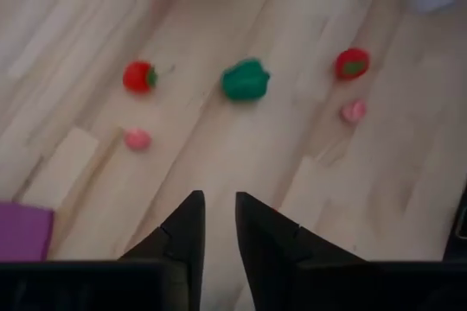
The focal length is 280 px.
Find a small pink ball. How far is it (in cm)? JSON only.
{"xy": [137, 136], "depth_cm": 33.7}
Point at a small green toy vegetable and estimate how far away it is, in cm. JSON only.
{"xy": [245, 79], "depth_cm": 33.5}
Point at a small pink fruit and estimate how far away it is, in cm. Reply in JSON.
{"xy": [354, 111], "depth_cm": 35.5}
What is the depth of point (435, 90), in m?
0.386
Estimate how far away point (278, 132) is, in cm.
36.0
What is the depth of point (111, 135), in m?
0.350
